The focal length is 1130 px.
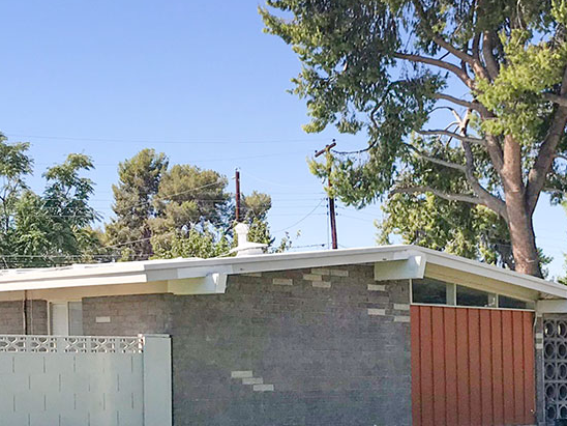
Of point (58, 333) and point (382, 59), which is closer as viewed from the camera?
point (58, 333)

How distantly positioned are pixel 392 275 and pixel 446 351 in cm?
226

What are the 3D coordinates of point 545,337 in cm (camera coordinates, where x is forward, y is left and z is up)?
(2242, -523, -247)

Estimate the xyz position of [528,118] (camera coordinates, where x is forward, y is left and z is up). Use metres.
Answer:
(33.09, -7.14, 2.74)

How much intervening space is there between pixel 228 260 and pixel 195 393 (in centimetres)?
213

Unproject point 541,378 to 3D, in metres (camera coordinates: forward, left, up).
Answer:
(21.90, -5.04, -3.23)

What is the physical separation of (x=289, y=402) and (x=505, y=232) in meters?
26.0

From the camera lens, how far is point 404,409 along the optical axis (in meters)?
19.3

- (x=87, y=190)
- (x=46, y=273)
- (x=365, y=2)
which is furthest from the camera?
(x=87, y=190)

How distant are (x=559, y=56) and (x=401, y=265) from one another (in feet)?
49.1

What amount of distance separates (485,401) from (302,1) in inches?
731

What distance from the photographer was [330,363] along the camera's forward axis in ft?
60.1

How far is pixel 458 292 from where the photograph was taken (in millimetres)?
20564

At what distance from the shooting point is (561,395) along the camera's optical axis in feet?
73.5

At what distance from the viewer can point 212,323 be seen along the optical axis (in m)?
17.0

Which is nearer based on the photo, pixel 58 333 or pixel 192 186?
pixel 58 333

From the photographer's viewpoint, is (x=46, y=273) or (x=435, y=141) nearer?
(x=46, y=273)

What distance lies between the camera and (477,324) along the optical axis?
2079 cm

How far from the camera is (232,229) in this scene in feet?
180

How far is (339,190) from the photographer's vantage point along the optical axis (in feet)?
129

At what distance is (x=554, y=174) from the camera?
1527 inches

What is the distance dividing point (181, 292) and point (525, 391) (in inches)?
326

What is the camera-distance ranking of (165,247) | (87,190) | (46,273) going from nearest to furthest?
(46,273), (87,190), (165,247)
